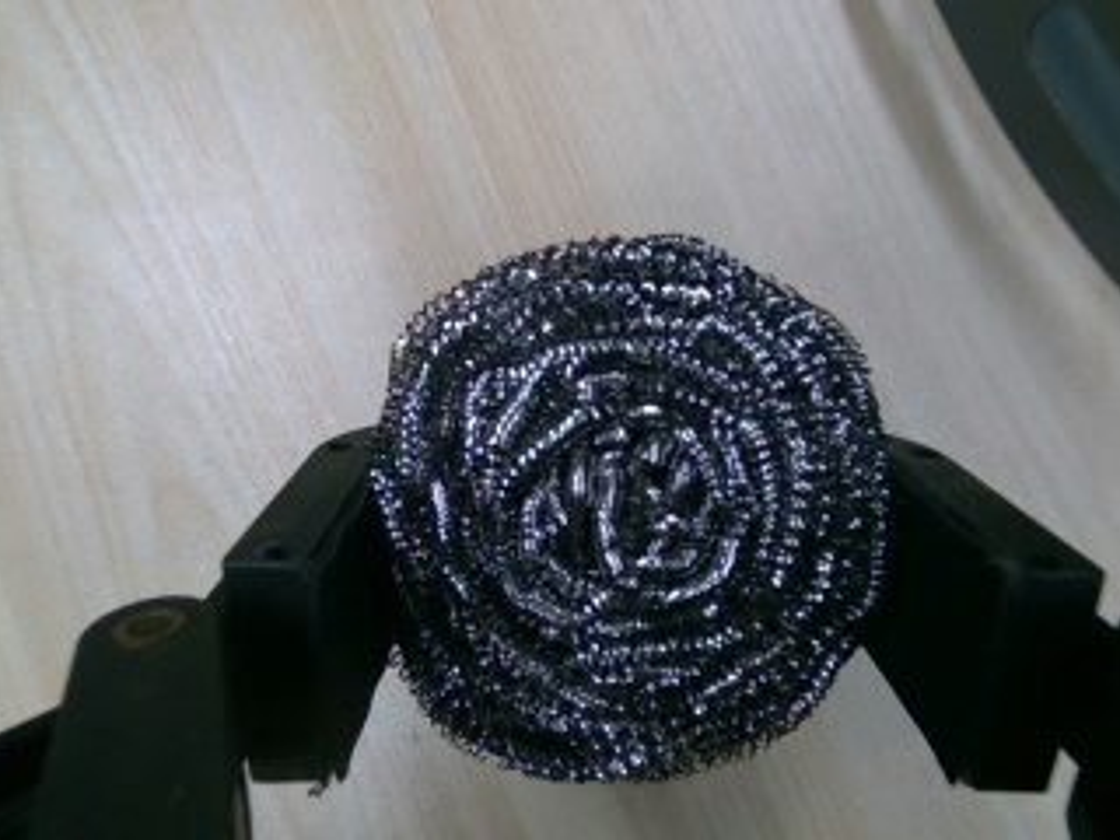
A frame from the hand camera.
How far into the scene is the round steel-wool scourer, counting from the camera?
Answer:
roughly 7.5 cm
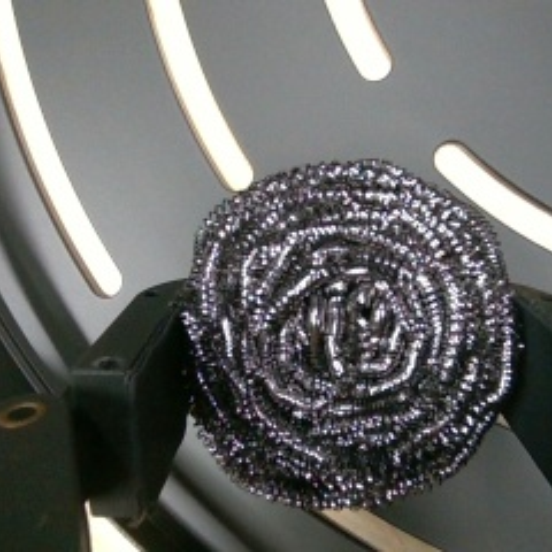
How far into the scene is the round steel-wool scourer, counting from the camera?
Answer:
roughly 7.7 cm
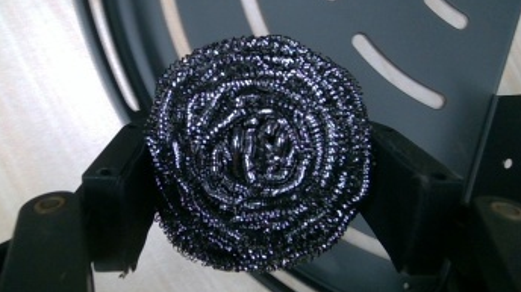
How far into the scene is the round steel-wool scourer, counting from the camera?
Answer:
roughly 7.6 cm
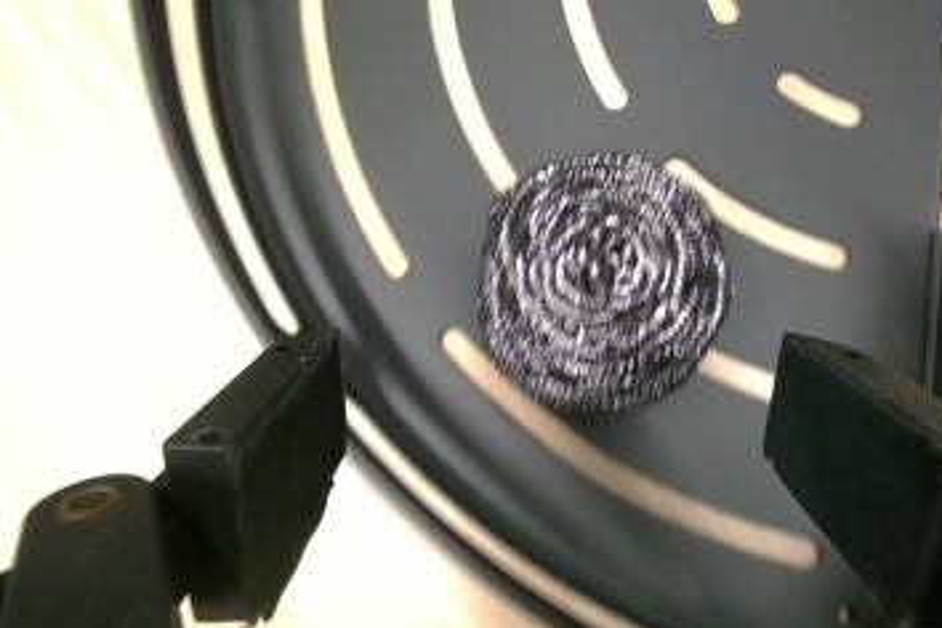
How far into the scene is the round steel-wool scourer, counting from the camera?
Answer:
roughly 13.0 cm
